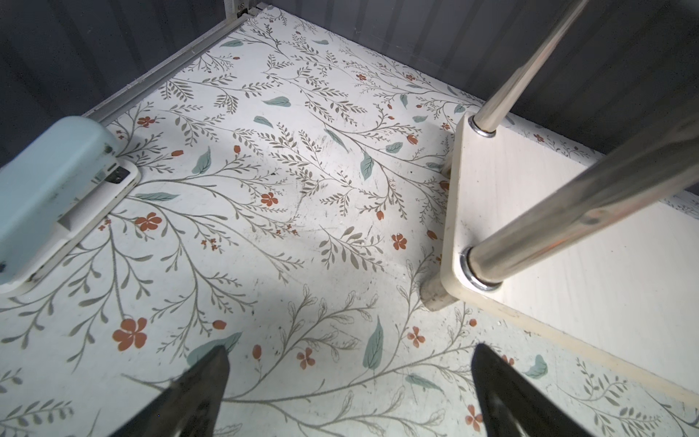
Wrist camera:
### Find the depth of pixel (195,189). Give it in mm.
It's roughly 212 millimetres from the lens.

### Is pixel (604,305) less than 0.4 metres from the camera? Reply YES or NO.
YES

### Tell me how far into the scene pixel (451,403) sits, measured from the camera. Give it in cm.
Depth: 17.9 centimetres.

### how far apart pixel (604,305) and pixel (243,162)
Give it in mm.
About 312 millimetres.

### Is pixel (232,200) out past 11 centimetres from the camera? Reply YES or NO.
YES

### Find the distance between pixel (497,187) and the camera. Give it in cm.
Somewhere near 21.2 centimetres.

